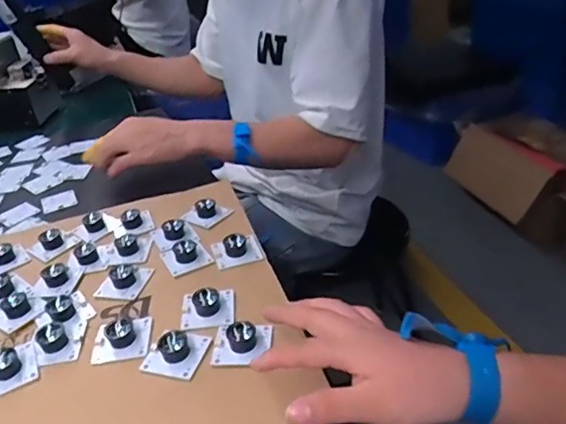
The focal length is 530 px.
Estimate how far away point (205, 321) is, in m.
0.431
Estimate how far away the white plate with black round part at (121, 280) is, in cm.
48.8
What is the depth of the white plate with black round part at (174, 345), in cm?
40.2
